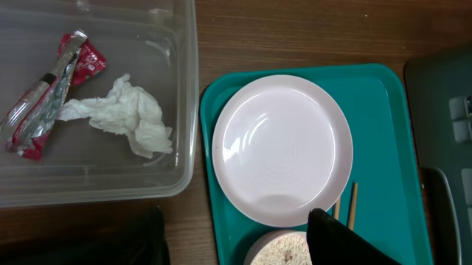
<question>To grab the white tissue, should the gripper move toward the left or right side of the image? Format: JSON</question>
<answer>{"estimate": "left"}</answer>
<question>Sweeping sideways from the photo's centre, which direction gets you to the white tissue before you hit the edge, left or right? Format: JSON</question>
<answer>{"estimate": "left"}</answer>
